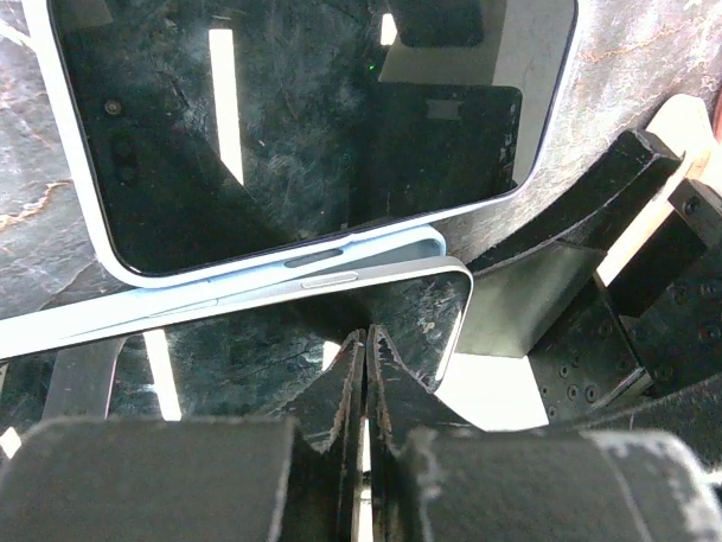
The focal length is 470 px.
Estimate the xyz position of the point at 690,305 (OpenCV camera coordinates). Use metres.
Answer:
(0.093, 0.010, 0.128)

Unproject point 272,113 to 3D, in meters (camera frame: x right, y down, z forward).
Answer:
(-0.021, -0.037, 0.111)

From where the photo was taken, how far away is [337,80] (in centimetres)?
11.5

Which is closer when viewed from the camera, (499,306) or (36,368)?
(36,368)

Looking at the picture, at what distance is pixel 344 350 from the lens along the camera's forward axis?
0.391ft

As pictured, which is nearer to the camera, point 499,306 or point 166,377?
point 166,377

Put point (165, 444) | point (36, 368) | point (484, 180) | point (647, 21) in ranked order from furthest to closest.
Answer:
point (647, 21) → point (484, 180) → point (36, 368) → point (165, 444)

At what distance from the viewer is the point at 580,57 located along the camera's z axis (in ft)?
0.575

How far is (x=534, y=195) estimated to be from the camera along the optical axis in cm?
20.6

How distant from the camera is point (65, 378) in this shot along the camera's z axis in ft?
0.399

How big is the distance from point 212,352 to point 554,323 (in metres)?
0.133

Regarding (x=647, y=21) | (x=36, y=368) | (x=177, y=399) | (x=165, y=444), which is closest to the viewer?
(x=165, y=444)

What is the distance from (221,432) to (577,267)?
16.3 cm

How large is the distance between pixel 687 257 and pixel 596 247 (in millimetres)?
28

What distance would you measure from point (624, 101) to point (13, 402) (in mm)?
250

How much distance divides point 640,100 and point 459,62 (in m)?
0.131

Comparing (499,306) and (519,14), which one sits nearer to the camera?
(519,14)

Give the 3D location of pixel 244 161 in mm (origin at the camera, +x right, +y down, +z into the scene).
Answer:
(-28, -26, 114)

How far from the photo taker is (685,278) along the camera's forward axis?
0.132 meters

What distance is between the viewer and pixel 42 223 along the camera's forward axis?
0.354 feet

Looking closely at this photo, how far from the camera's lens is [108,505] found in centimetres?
3.0

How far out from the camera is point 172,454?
0.106 feet
